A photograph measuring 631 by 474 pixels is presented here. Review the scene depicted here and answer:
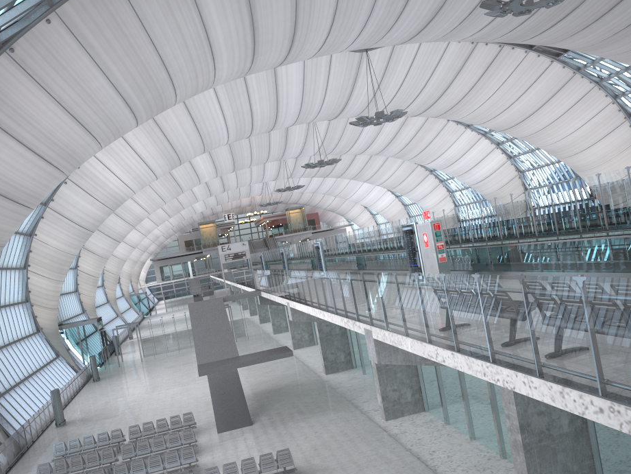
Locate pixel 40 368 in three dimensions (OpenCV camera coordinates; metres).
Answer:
(-17.20, 8.18, 38.17)

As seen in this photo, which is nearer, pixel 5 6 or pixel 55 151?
pixel 5 6

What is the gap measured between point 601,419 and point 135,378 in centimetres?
3989

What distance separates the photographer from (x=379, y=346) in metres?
11.9

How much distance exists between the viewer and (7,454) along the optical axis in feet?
82.6

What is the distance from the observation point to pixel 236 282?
146 ft

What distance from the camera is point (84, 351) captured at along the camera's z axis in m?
47.9

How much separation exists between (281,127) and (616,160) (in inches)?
1136

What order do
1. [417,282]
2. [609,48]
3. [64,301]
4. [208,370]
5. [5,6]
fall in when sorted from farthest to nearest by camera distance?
[64,301] → [609,48] → [208,370] → [5,6] → [417,282]

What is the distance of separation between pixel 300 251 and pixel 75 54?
31128mm

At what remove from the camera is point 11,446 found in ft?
84.5

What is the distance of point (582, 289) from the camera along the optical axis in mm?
5177

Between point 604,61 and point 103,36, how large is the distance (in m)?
35.8

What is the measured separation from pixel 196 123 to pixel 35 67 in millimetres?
20534

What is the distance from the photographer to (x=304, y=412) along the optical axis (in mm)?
24997

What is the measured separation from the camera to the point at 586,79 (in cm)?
4679

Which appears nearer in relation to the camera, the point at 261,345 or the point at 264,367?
the point at 264,367

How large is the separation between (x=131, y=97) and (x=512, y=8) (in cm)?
1590

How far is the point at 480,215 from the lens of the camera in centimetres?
1973

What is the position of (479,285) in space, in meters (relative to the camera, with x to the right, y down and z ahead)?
(1.91, 0.56, 7.02)

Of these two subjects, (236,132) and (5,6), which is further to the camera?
(236,132)

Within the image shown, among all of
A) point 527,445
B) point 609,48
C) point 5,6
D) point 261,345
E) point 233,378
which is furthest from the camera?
point 261,345

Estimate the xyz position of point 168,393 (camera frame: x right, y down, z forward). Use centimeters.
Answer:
(-823, 878, 3416)
